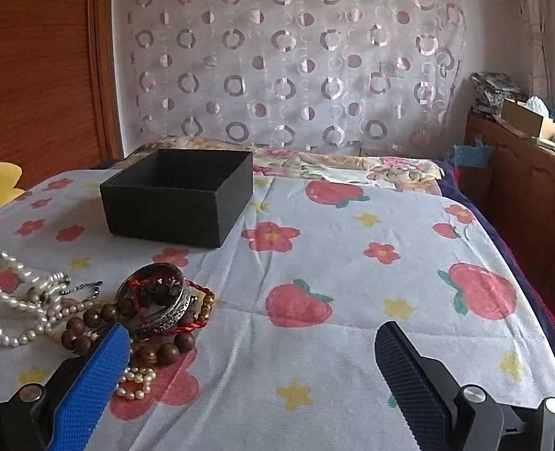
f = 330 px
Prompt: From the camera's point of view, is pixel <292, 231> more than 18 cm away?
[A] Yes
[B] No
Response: [A] Yes

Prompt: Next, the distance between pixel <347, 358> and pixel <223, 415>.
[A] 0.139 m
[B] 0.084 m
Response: [B] 0.084 m

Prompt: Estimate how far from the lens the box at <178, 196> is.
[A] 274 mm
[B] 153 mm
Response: [A] 274 mm

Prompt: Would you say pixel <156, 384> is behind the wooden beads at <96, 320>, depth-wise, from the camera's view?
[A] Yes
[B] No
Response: [B] No

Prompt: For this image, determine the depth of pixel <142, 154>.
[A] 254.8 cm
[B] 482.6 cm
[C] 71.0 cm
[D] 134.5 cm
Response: [D] 134.5 cm

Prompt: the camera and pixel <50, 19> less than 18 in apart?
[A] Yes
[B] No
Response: [B] No

